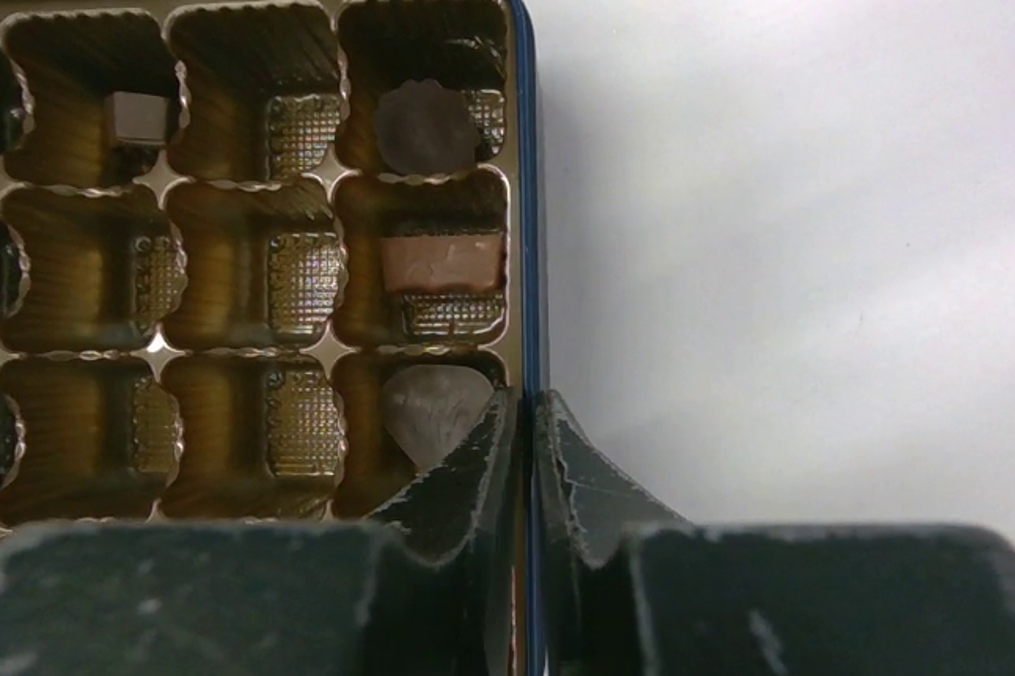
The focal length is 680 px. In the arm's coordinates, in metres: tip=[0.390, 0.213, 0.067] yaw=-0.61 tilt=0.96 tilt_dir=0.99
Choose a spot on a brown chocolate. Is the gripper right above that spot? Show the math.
Brown chocolate: pixel (431, 261)
Where the gripper would land: (525, 402)
Gap right in the image ≈ -0.027 m
Gap up in the image ≈ 0.036 m
Image right, in the arm's axes = (cos(yaw), sin(yaw)) = (cos(-0.61), sin(-0.61)) = (0.820, -0.573)
Image up, in the arm's axes = (-sin(yaw), cos(yaw)) = (0.573, 0.820)
Move = gap right × image right + gap up × image up = -0.027 × (0.820, -0.573) + 0.036 × (0.573, 0.820) = (-0.002, 0.045) m
New position = tip + move = (0.390, 0.213) + (-0.002, 0.045) = (0.388, 0.258) m
Length of the move = √((-0.002)² + 0.045²) = 0.045 m
Lined up (within 0.02 m)? 0.045 ≥ 0.02, so no
